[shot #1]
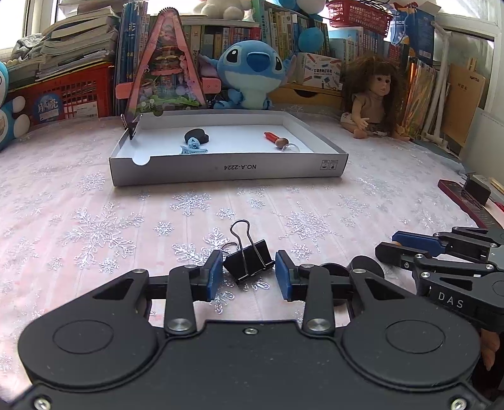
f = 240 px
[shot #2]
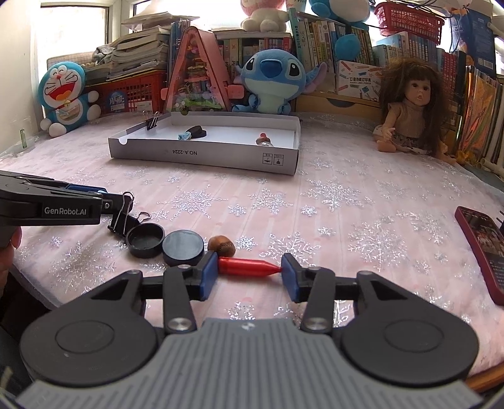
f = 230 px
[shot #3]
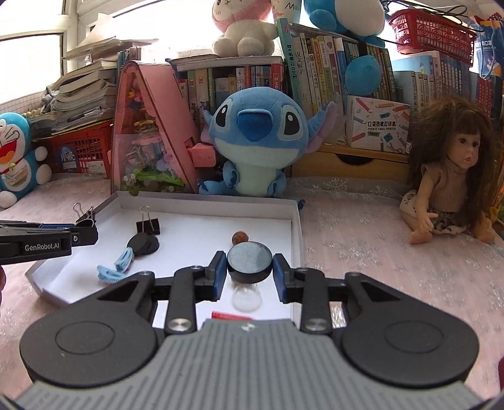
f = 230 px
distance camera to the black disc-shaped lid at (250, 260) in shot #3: 13 cm
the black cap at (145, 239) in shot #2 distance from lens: 18 cm
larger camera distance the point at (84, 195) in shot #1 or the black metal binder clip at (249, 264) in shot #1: the point at (84, 195) in shot #1
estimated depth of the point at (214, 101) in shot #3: 44 cm
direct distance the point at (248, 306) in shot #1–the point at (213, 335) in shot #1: 10 cm
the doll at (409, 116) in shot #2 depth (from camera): 42 cm
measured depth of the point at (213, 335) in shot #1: 6 cm
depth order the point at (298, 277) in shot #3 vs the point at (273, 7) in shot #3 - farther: the point at (273, 7) in shot #3
